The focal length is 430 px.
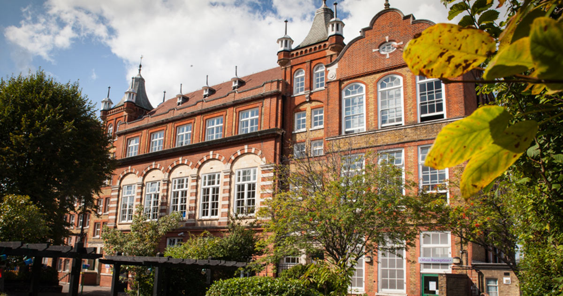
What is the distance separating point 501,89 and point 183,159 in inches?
1145

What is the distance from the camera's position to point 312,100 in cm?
2778

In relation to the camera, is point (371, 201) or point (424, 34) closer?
point (424, 34)

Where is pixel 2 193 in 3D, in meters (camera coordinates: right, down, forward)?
(-15.73, 2.55, 23.97)

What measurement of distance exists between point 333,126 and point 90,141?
16.3 m

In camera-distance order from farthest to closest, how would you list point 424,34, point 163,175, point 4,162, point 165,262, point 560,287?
point 163,175 → point 4,162 → point 165,262 → point 560,287 → point 424,34

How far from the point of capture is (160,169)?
1332 inches

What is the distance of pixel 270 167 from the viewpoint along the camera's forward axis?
27.1m

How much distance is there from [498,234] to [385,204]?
13.8 feet

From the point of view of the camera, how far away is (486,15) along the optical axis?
209cm

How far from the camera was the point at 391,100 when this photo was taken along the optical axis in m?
23.5

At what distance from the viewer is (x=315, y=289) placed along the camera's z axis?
13.0m

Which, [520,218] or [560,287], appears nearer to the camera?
[560,287]

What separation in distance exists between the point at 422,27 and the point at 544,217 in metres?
20.0

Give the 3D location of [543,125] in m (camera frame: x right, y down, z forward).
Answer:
(2.45, -0.21, 3.98)

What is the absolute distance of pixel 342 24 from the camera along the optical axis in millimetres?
27672

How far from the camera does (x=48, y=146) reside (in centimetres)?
2558

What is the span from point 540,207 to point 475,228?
38.9 feet

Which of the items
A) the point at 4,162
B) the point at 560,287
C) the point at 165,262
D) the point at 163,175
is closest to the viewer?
the point at 560,287

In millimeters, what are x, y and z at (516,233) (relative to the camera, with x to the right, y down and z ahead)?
(5434, 1981, 9836)

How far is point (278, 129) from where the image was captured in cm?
2766

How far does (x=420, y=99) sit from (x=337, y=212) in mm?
9718

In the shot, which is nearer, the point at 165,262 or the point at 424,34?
the point at 424,34
